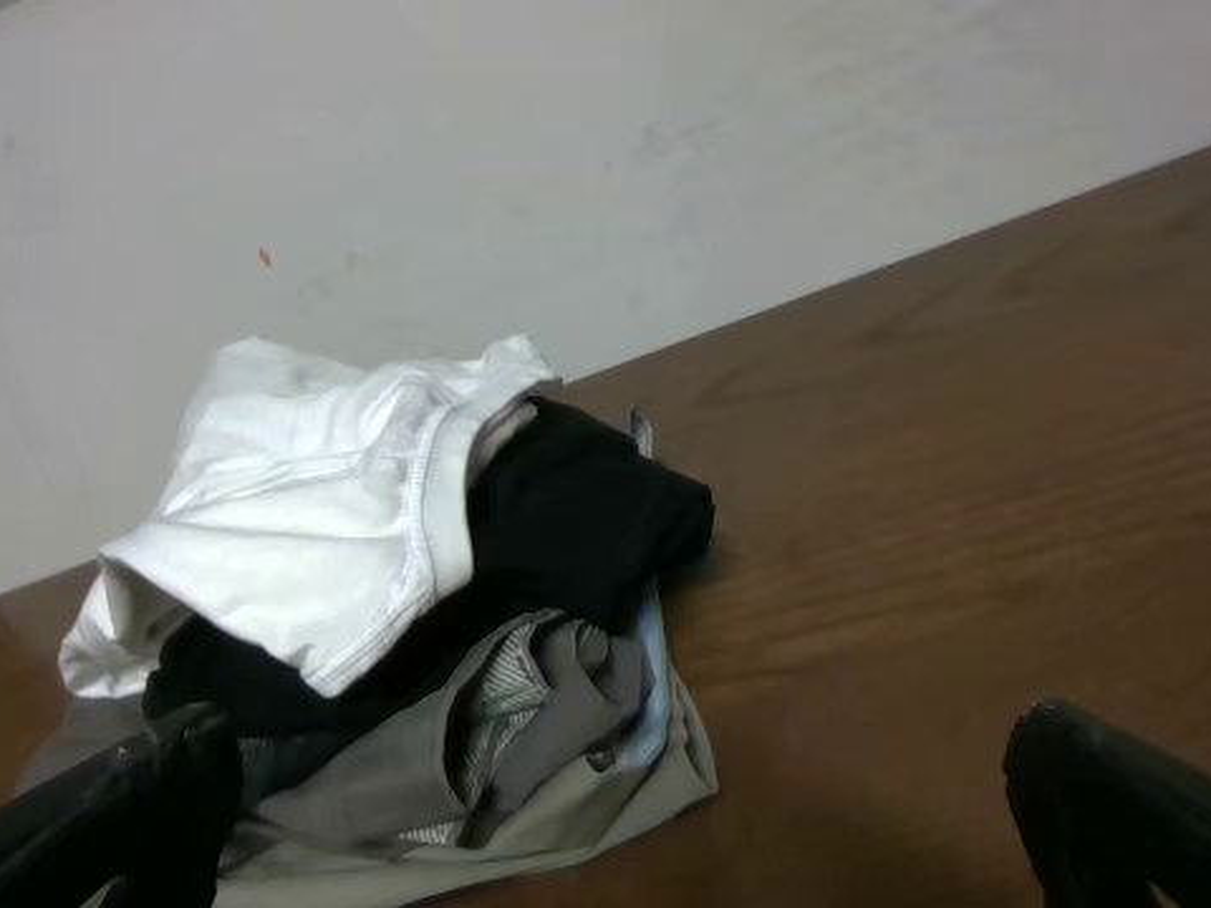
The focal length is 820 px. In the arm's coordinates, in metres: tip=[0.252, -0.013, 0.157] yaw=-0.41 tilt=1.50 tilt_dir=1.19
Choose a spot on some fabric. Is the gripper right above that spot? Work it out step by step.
Fabric: at (589, 520)
Spot straight below the gripper: below the image
Offset right in the image ≈ -0.044 m
Offset up in the image ≈ 0.190 m
Image right, in the arm's axes = (cos(yaw), sin(yaw)) = (cos(-0.41), sin(-0.41)) = (0.917, -0.399)
Image up, in the arm's axes = (-sin(yaw), cos(yaw)) = (0.399, 0.917)
Move = offset right · image right + offset up · image up = -0.044 · (0.917, -0.399) + 0.190 · (0.399, 0.917) = (0.035, 0.192) m
Target = tip + move = (0.252, -0.013) + (0.035, 0.192) = (0.287, 0.179) m
Distance to move = √(0.035² + 0.192²) = 0.195 m
Lined up (within 0.02 m)? 0.195 ≥ 0.02, so no
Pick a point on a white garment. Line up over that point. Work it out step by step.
White garment: at (304, 533)
Spot straight below the gripper: below the image
Offset right in the image ≈ -0.134 m
Offset up in the image ≈ 0.165 m
Image right, in the arm's axes = (cos(yaw), sin(yaw)) = (cos(-0.41), sin(-0.41)) = (0.917, -0.399)
Image up, in the arm's axes = (-sin(yaw), cos(yaw)) = (0.399, 0.917)
Move = offset right · image right + offset up · image up = -0.134 · (0.917, -0.399) + 0.165 · (0.399, 0.917) = (-0.057, 0.205) m
Target = tip + move = (0.252, -0.013) + (-0.057, 0.205) = (0.195, 0.192) m
Distance to move = √((-0.057)² + 0.205²) = 0.213 m
Already lined up (within 0.02 m)? 0.213 ≥ 0.02, so no
